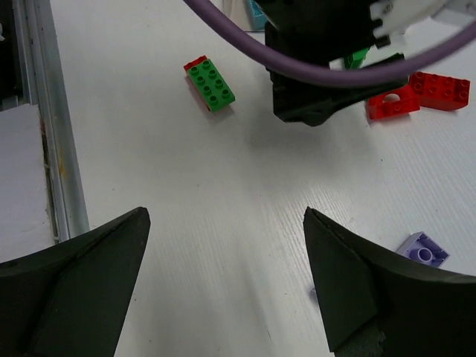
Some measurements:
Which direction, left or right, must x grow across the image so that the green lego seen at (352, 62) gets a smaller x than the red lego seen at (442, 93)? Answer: right
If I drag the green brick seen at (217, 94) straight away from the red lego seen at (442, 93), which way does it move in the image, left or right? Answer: left
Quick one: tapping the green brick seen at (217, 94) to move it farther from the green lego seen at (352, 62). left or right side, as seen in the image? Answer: right
